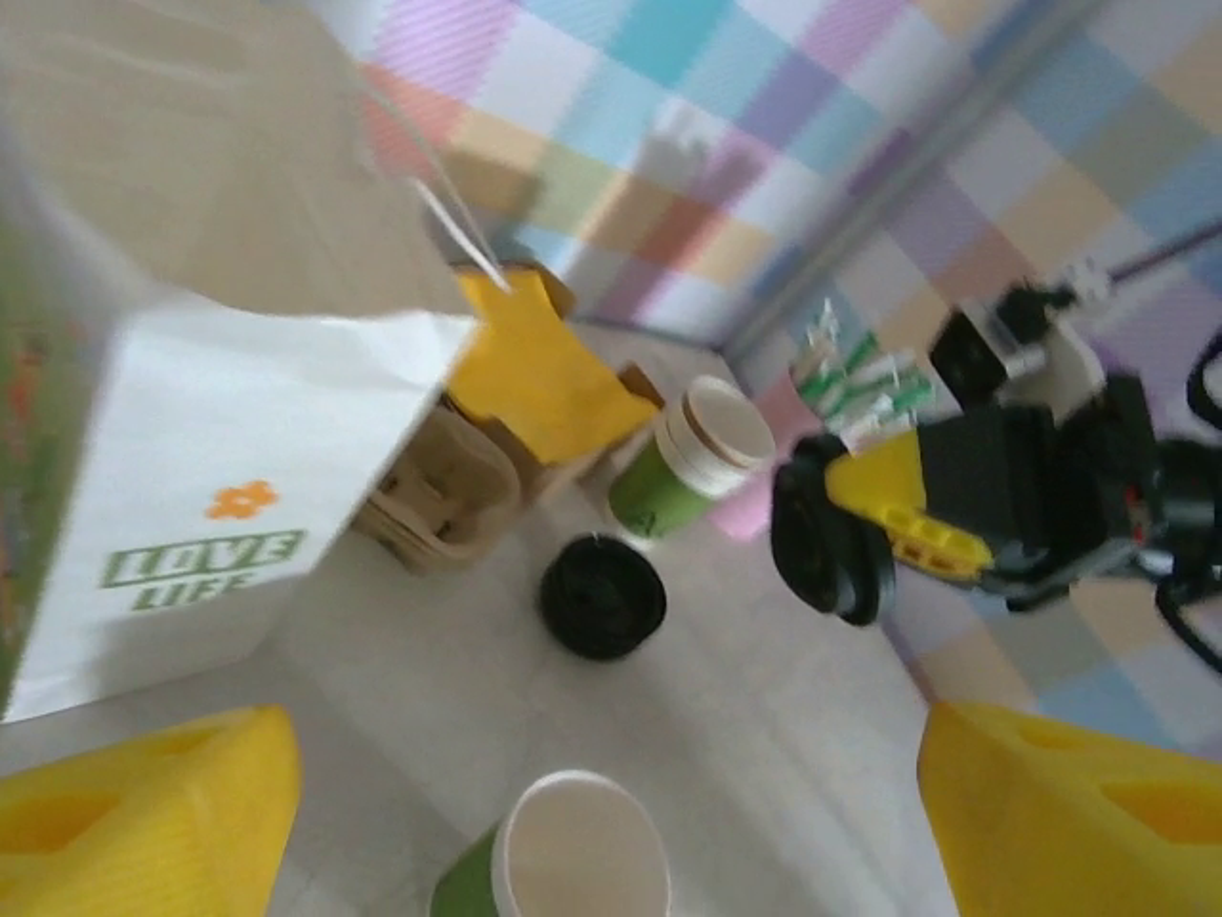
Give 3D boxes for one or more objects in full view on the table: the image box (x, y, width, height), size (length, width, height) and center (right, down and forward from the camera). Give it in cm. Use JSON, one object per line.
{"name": "black plastic lid", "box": [538, 535, 128, 126], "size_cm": [8.6, 8.4, 4.8], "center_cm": [-1.3, 10.8, 55.5]}

